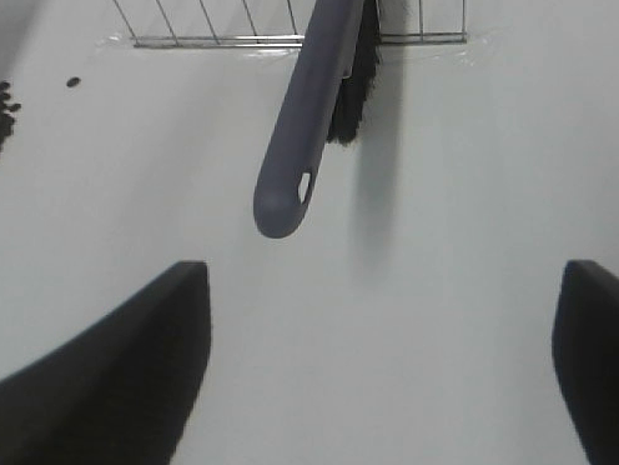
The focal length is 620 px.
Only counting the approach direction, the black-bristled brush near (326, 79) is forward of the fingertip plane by 26 cm.
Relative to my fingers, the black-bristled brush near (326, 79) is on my left.
